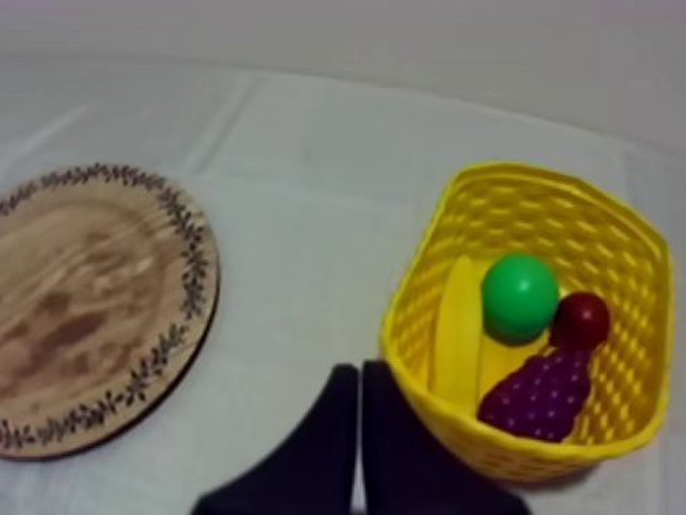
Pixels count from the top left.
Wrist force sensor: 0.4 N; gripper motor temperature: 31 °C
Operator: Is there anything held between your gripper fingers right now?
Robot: No, the gripper fingers are not holding anything.
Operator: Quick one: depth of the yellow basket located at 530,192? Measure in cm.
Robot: Around 38.4cm
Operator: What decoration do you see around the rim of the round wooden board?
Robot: A dark leafy vine pattern
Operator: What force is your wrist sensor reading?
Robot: My wrist force sensor is reading 0.4 N.
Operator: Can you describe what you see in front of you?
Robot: A yellow basket holding a green ball-like item, a dark red round item, a purple bunch of grapes and a long yellow item sits on a white surface. To its left is a round wooden board or plate, and the dark tips of my gripper are at the bottom of the view.
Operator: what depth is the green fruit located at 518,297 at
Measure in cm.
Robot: Around 36.6cm
